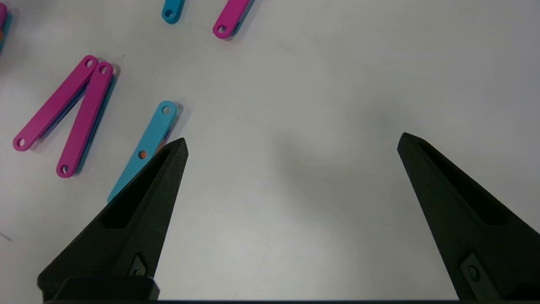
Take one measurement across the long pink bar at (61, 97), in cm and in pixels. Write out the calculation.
Actual size: about 12.9 cm
Edge pixels: (16, 149), (96, 58)
Size in pixels = sqrt((96 - 16)^2 + (149 - 58)^2) = 121 px
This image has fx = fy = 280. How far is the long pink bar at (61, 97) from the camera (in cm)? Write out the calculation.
Distance = focal length * actual size / size in pixels = 280 * 12.9 / 121 = 29.9 cm
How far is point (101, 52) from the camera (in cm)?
30.9
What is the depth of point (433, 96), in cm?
25.3
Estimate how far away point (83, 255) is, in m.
0.068
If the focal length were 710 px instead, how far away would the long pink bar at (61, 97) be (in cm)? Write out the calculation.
Distance = focal length * actual size / size in pixels = 710 * 12.9 / 121 = 75.7 cm
